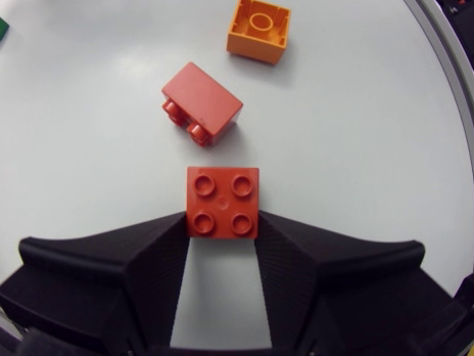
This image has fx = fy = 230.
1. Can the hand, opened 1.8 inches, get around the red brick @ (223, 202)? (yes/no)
Yes
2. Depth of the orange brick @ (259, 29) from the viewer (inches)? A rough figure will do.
4
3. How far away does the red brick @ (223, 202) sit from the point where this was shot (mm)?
100
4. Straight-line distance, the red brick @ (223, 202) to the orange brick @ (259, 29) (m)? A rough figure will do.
0.09
